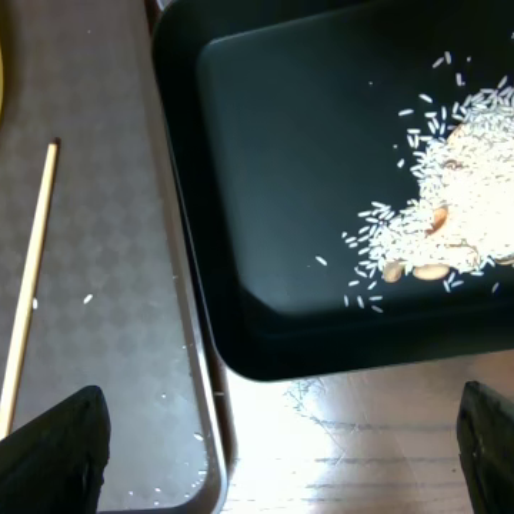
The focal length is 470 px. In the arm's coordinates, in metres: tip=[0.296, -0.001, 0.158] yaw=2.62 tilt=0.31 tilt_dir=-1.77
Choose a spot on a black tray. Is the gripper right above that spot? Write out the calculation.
Black tray: at (293, 76)
Going straight down, the gripper lands at: (305, 277)
Gap right in the picture: about -0.008 m
Gap up in the picture: about 0.108 m
Picture right, in the arm's axes = (cos(yaw), sin(yaw)) = (cos(2.62), sin(2.62)) = (-0.867, 0.498)
Picture up, in the arm's axes = (-sin(yaw), cos(yaw)) = (-0.498, -0.867)
Move = gap right * picture right + gap up * picture up = -0.008 * (-0.867, 0.498) + 0.108 * (-0.498, -0.867) = (-0.047, -0.098) m
New position = tip + move = (0.296, -0.001) + (-0.047, -0.098) = (0.249, -0.099) m
Distance to move = sqrt((-0.047)^2 + (-0.098)^2) = 0.109 m
Lined up (within 0.02 m)? 0.109 >= 0.02, so no
